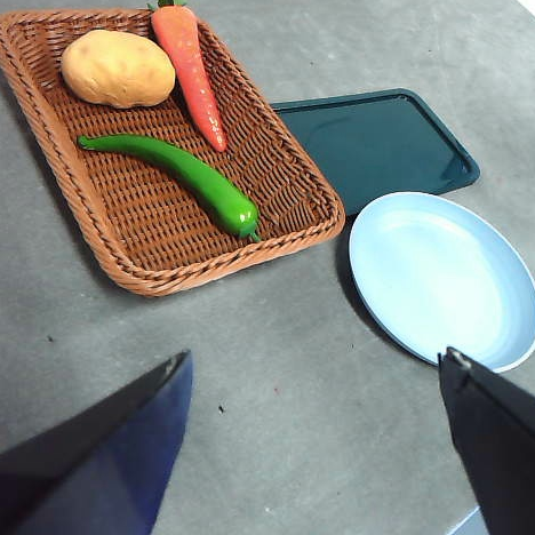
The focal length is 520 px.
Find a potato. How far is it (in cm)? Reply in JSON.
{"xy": [116, 69], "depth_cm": 43.5}
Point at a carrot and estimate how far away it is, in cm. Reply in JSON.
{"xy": [174, 21], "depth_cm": 47.5}
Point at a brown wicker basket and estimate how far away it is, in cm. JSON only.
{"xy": [148, 232], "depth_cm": 40.8}
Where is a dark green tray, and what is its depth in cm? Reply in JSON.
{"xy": [380, 143], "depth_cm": 59.5}
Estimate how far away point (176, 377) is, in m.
0.113
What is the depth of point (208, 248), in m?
0.419
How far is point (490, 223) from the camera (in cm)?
58.6
